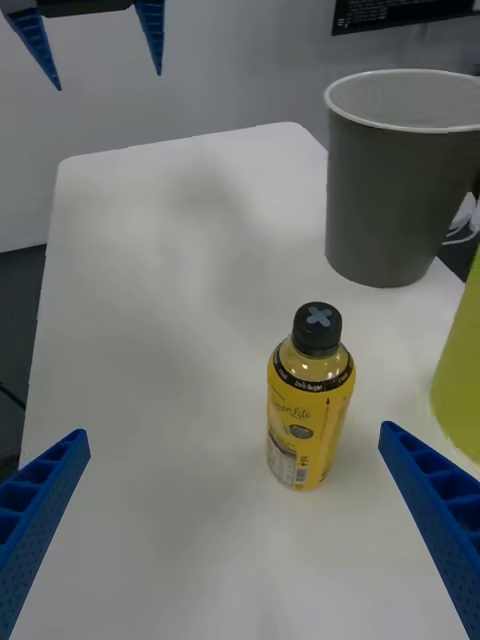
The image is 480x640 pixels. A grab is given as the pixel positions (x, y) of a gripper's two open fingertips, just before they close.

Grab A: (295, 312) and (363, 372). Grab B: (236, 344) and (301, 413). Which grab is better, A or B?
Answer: A

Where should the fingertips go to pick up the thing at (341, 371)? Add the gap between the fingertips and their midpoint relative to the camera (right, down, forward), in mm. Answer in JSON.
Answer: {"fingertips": [[266, 329], [361, 378]], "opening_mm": 73, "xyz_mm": [50, 20, 265]}

